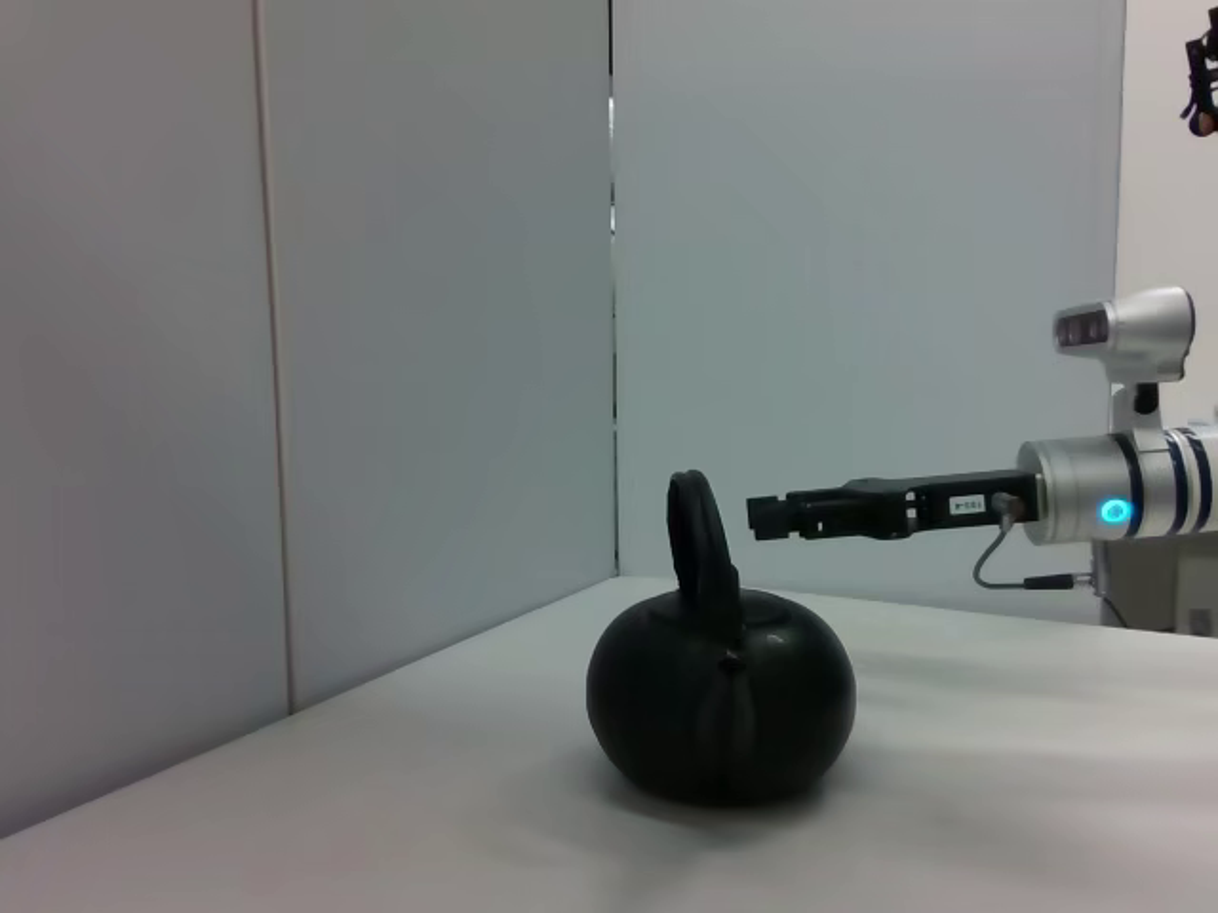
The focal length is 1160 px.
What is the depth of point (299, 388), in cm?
67.7
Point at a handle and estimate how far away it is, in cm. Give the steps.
Location: (708, 579)
Edges: (682, 475), (723, 639)
Span in pixels = √((723 − 682)² + (639 − 475)²) = 169 px
Actual span ≈ 8.1 cm
Depth = focal length × actual span ÷ span in pixels = 1160 × 8.1 ÷ 169 = 55.6 cm
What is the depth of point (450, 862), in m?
0.499
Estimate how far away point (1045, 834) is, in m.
0.516
